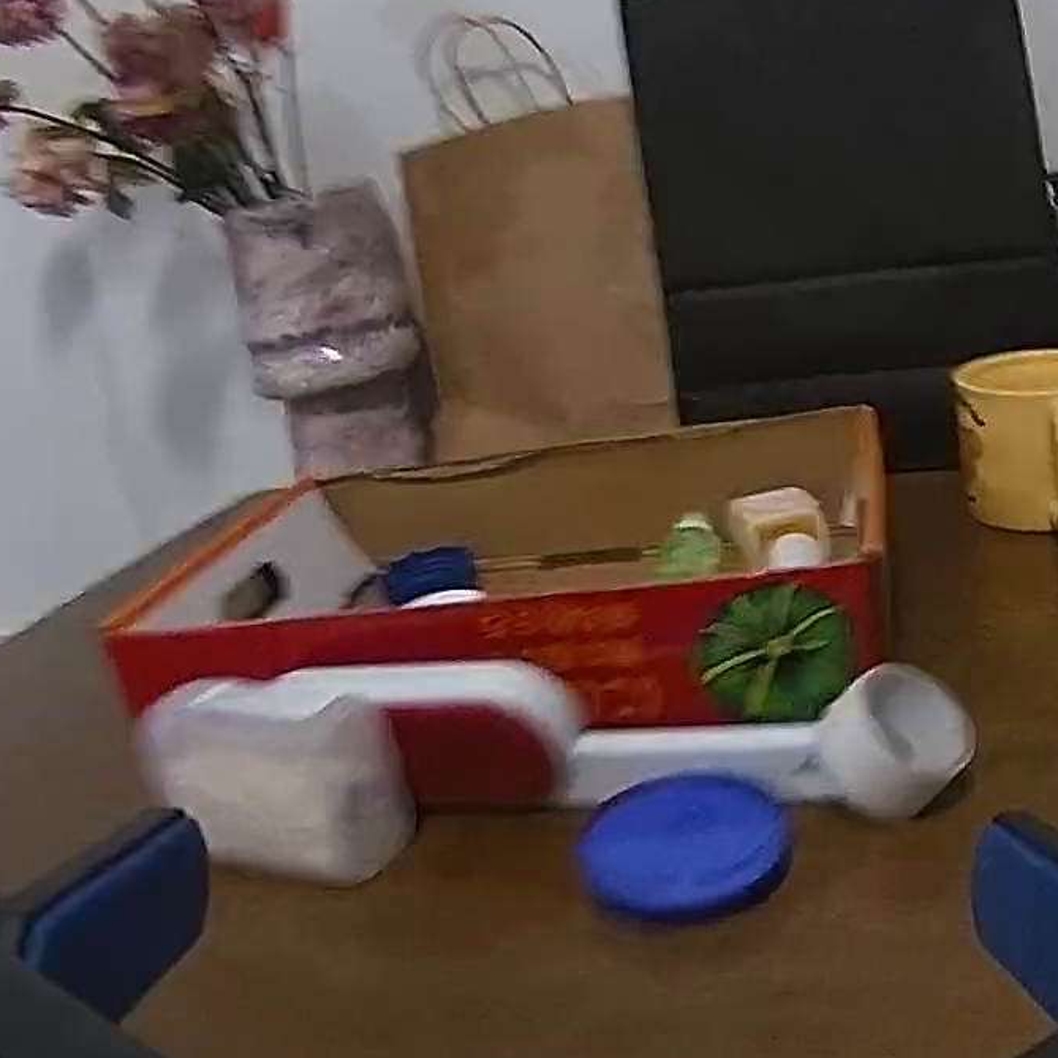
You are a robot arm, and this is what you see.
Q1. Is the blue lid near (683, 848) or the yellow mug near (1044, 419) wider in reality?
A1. the yellow mug

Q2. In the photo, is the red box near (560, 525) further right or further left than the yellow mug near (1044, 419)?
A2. left

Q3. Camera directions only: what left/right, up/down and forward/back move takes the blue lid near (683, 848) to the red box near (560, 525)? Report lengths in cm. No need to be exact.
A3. left: 5 cm, up: 10 cm, forward: 31 cm

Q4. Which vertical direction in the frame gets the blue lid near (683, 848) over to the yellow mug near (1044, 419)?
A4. up

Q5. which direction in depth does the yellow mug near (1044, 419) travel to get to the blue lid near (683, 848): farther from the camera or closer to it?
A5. closer

